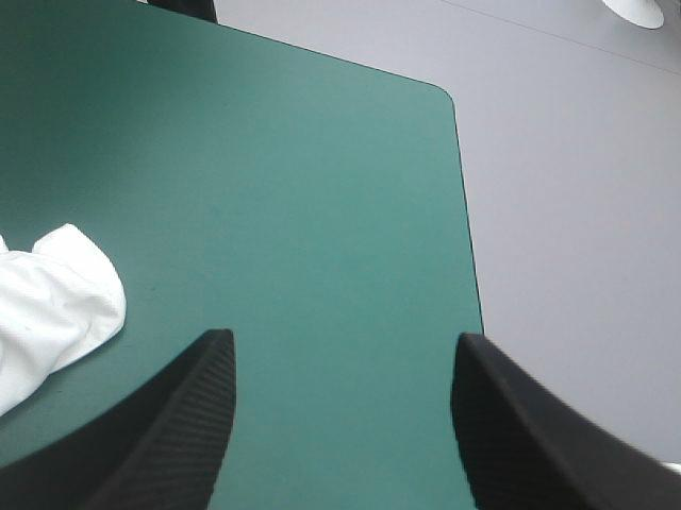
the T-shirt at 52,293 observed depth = 16.8 in.
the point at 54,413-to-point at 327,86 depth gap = 11.3 in.
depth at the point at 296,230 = 21.7 in.
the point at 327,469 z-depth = 17.1 in.
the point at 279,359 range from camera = 18.6 in.
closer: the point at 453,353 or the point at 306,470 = The point at 306,470.
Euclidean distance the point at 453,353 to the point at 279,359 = 7.1 in.
